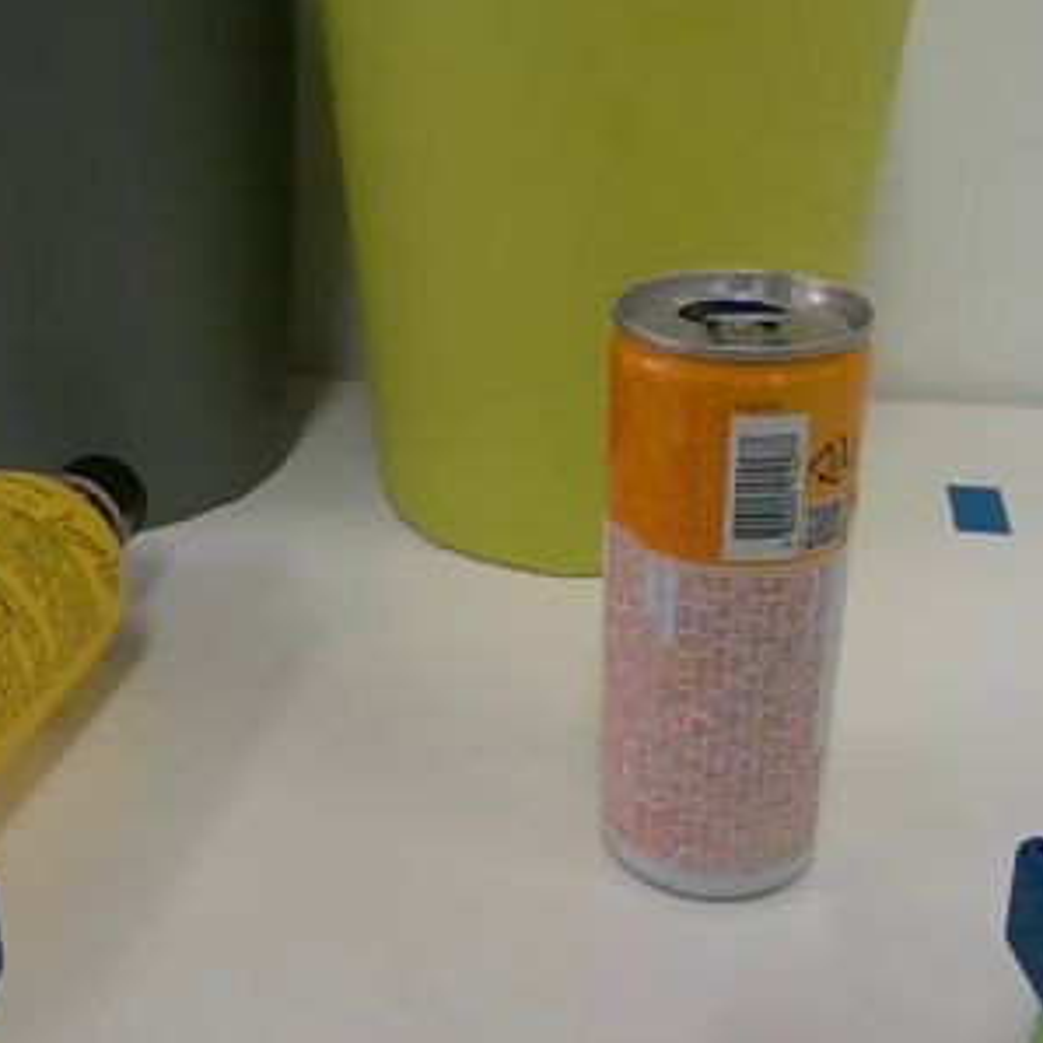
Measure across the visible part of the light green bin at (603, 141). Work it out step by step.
Real span ≈ 16.8 cm
Edge pixels: (344, 185), (876, 185)
Span in the image = 876 − 344 = 532 px
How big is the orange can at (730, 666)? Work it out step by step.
Real span ≈ 13.9 cm
Edge pixels: (723, 901), (742, 271)
Span in the image = √((742 − 723)² + (901 − 271)²) = 630 px
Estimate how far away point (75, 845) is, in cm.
33.0
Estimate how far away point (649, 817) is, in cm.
30.5
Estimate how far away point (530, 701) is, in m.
0.384
